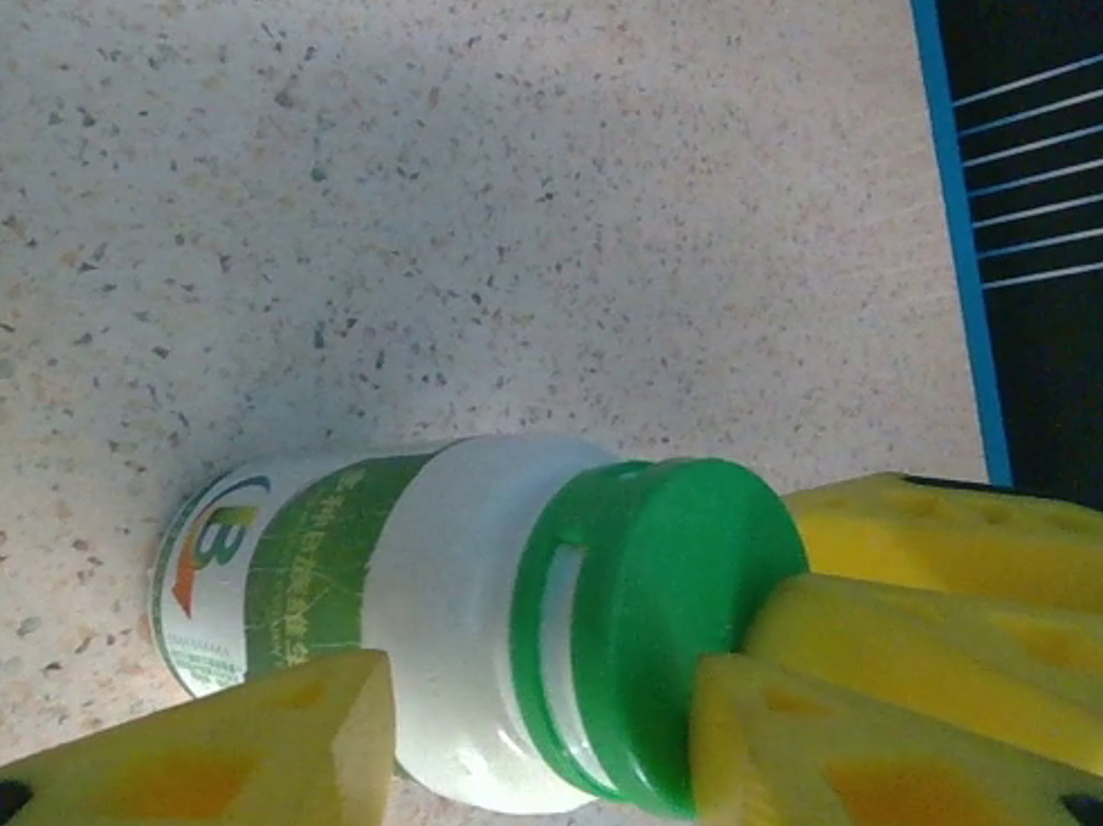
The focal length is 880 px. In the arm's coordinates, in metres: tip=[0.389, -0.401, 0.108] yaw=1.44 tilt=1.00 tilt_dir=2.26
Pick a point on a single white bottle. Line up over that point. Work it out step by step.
Single white bottle: pixel (369, 607)
Spot straight below the gripper: (537, 701)
Gap right in the image: about -0.003 m
Gap up in the image: about 0.009 m
Image right, in the arm's axes = (cos(yaw), sin(yaw)) = (cos(1.44), sin(1.44)) = (0.130, 0.991)
Image up, in the arm's axes = (-sin(yaw), cos(yaw)) = (-0.991, 0.130)
Move = gap right * image right + gap up * image up = -0.003 * (0.130, 0.991) + 0.009 * (-0.991, 0.130) = (-0.009, -0.002) m
Goal = tip + move = (0.389, -0.401) + (-0.009, -0.002) = (0.380, -0.403) m
Length of the move = sqrt((-0.009)^2 + (-0.002)^2) = 0.009 m
Lined up before moving (within 0.02 m)? 0.009 < 0.02, so yes
